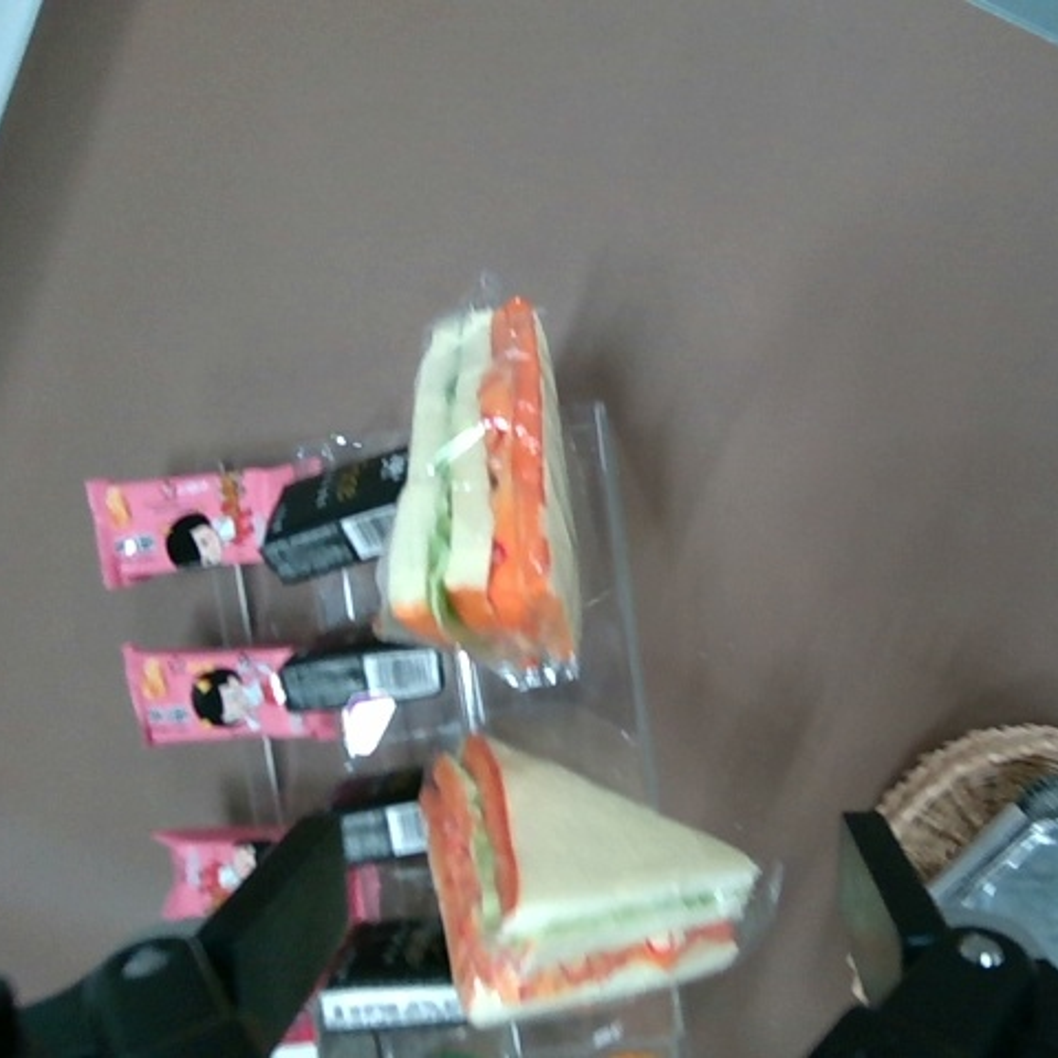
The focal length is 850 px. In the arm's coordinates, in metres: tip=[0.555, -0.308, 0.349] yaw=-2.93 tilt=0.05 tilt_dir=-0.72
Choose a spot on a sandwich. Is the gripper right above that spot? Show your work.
Sandwich: pixel (578, 893)
Going straight down, the gripper lands at: (659, 568)
Offset right in the image: about -0.021 m
Offset up in the image: about -0.077 m
Image right, in the arm's axes = (cos(yaw), sin(yaw)) = (cos(-2.93), sin(-2.93)) = (-0.978, -0.210)
Image up, in the arm's axes = (-sin(yaw), cos(yaw)) = (0.210, -0.978)
Move = offset right * image right + offset up * image up = -0.021 * (-0.978, -0.210) + (-0.077) * (0.210, -0.978) = (0.004, 0.080) m
New position = tip + move = (0.555, -0.308) + (0.004, 0.080) = (0.559, -0.228) m
Distance to move = sqrt(0.004^2 + 0.080^2) = 0.080 m
Lined up (within 0.02 m)? 0.080 >= 0.02, so no
